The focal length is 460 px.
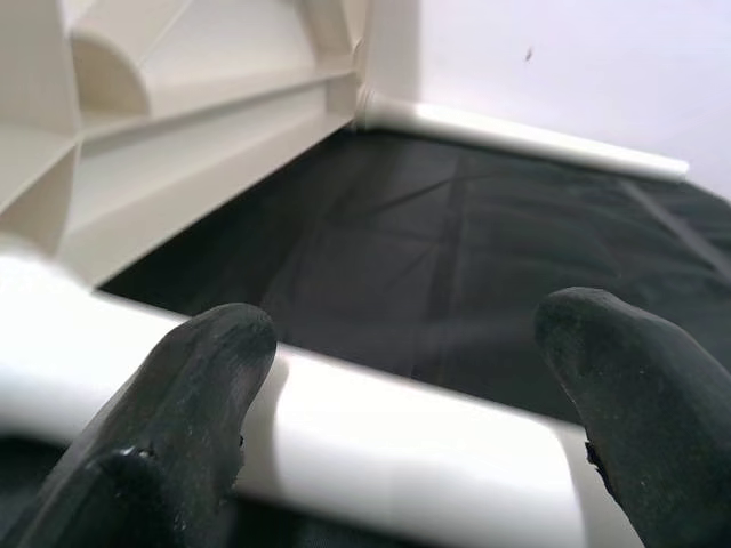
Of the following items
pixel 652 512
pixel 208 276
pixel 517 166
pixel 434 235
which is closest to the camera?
pixel 652 512

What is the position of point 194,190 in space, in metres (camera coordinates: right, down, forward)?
(-0.095, -0.042, 0.262)

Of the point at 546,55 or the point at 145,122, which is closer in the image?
the point at 145,122

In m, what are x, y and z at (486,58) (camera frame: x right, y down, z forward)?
(0.136, -0.232, 0.521)

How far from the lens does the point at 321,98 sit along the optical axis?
18.89 inches

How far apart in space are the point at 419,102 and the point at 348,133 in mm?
102

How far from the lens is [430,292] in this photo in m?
0.218

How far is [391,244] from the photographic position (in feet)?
0.857

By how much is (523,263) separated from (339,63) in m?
0.299

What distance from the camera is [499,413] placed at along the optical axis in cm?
11.0

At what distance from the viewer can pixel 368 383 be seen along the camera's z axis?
111mm

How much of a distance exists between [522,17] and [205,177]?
1.338ft

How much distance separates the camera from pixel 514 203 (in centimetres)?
36.1

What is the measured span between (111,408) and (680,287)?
11.47 inches

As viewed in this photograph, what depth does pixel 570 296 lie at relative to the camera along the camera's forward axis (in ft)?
0.312

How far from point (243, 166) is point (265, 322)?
0.237 meters

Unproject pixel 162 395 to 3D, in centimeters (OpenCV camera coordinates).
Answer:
(-2.7, 1.7, 6.2)

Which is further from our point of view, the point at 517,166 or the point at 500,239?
the point at 517,166

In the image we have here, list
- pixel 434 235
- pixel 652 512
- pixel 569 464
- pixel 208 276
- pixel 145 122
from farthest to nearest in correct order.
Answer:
pixel 434 235 → pixel 208 276 → pixel 145 122 → pixel 569 464 → pixel 652 512

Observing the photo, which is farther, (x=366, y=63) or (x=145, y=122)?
(x=366, y=63)

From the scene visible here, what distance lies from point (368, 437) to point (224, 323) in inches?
1.73

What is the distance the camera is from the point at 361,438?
0.103 meters

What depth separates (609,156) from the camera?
1.628ft
